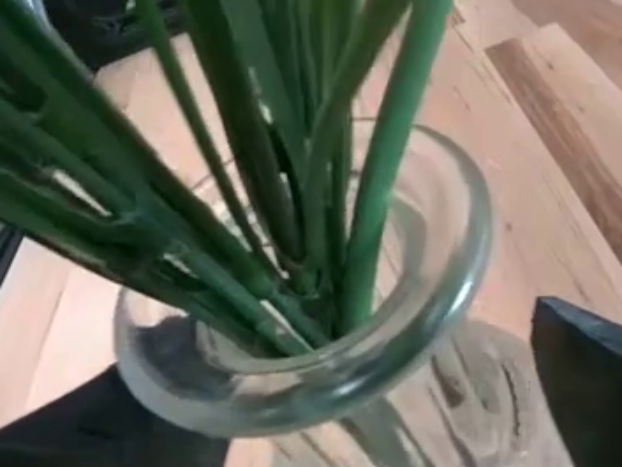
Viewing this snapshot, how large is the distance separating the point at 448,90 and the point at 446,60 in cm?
3.3

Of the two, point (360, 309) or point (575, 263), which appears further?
point (575, 263)

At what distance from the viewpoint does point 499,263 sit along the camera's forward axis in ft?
0.734

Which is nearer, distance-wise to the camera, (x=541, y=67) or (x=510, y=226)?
(x=510, y=226)

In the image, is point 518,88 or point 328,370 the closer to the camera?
point 328,370

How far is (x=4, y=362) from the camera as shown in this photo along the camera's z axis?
301 millimetres

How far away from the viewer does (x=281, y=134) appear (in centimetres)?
7.3

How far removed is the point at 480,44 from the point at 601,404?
0.977 ft

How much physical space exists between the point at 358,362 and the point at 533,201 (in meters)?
0.185

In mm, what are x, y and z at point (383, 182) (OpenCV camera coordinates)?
(11, -7, 82)

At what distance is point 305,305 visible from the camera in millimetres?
87

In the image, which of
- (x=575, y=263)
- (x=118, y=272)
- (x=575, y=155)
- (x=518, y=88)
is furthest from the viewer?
(x=518, y=88)

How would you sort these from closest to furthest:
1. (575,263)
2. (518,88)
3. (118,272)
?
(118,272), (575,263), (518,88)

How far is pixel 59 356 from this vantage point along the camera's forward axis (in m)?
0.288

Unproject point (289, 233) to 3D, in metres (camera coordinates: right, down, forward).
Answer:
(-0.003, 0.000, 0.080)

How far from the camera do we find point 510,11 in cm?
35.0

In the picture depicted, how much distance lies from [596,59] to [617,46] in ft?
0.044

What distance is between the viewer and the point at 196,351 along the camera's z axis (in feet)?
0.271

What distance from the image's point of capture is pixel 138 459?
63 millimetres

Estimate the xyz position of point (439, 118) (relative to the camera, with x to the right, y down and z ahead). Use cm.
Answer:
(7.0, -6.2, 30.3)

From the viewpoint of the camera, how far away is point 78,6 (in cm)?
51.5

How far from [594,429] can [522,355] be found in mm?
115
